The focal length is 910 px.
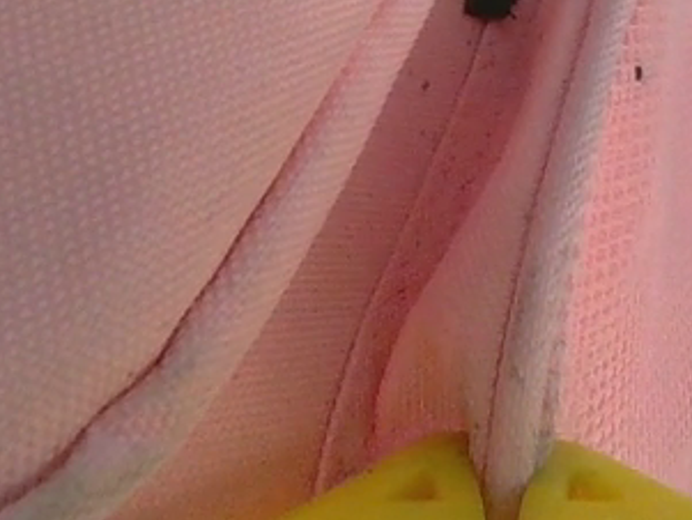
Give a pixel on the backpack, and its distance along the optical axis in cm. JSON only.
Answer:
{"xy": [527, 341], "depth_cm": 8.5}

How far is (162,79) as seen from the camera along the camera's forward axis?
0.08 meters

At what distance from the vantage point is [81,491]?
0.08 metres

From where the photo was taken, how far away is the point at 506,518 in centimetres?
7.7

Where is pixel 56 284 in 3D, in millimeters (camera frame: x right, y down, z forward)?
(-24, 2, 81)

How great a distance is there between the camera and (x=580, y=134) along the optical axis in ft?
0.30

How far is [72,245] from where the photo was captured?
0.08 m

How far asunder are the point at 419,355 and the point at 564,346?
0.062 feet

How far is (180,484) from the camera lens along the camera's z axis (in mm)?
98

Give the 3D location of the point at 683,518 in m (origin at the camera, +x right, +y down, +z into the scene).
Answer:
(0.027, 0.021, 0.073)

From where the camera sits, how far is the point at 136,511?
0.10 metres

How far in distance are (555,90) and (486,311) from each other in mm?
26

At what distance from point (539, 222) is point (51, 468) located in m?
0.05

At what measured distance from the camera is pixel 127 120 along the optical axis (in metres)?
0.08
